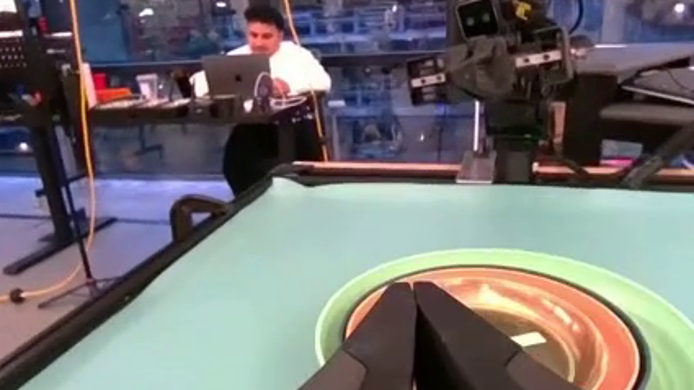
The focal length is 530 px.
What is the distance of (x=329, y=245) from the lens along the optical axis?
610 millimetres

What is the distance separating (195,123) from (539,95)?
1.775m

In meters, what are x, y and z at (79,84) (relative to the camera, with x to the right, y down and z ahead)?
(-1.138, -0.471, 2.277)

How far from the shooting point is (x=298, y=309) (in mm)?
479

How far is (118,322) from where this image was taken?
0.478 metres

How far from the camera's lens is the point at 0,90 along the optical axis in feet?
7.439

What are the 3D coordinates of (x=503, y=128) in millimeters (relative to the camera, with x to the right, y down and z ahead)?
(212, -90, 714)

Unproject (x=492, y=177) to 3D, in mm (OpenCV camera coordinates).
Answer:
(212, -26, 768)

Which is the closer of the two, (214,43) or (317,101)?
(317,101)

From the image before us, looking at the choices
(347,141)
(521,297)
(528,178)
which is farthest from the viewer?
(347,141)

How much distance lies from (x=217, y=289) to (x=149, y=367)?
0.123m

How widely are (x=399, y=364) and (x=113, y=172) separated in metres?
4.164

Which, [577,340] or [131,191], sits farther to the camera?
[131,191]

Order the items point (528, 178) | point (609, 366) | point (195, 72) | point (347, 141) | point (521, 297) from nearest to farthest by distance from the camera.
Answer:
point (609, 366), point (521, 297), point (528, 178), point (195, 72), point (347, 141)

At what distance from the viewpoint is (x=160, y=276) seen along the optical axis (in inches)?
21.98

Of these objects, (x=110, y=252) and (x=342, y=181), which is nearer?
(x=342, y=181)

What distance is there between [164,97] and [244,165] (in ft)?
1.593

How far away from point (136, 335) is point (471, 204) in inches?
17.28

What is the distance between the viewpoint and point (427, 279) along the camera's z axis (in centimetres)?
42.7

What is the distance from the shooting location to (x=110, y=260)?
9.012ft

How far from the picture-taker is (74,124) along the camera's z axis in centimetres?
234.8

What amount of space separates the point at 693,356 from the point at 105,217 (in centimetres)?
349.7

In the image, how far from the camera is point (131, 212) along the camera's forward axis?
3.422 meters
